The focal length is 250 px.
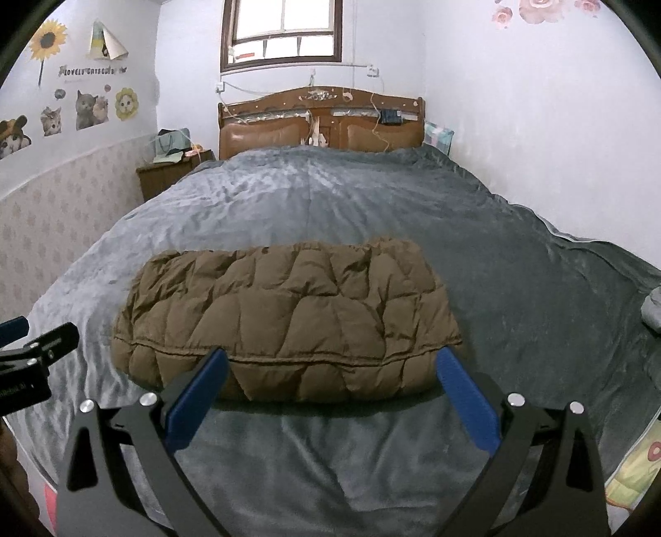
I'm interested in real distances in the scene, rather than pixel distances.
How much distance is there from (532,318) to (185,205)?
3.876 feet

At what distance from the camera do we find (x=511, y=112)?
856 mm

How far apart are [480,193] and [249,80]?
205.3 centimetres

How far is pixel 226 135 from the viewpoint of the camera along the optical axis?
6.180 feet

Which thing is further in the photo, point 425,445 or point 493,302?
point 493,302

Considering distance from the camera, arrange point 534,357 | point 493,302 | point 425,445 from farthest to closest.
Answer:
point 493,302 > point 534,357 > point 425,445

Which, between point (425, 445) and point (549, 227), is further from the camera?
point (549, 227)

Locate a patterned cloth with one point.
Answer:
(636, 471)

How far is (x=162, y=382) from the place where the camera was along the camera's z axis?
24.8cm

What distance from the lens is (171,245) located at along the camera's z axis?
2.000 feet

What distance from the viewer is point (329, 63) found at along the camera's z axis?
65.08 inches

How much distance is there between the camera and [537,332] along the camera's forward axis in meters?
0.37

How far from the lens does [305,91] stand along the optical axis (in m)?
1.78

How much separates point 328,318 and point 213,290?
0.524ft

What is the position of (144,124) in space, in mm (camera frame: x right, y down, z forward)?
(-1742, -1361, 1572)

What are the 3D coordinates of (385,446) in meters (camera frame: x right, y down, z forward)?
(0.060, 0.203, 0.243)

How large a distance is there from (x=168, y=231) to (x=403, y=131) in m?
1.89

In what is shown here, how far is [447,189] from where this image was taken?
1126mm
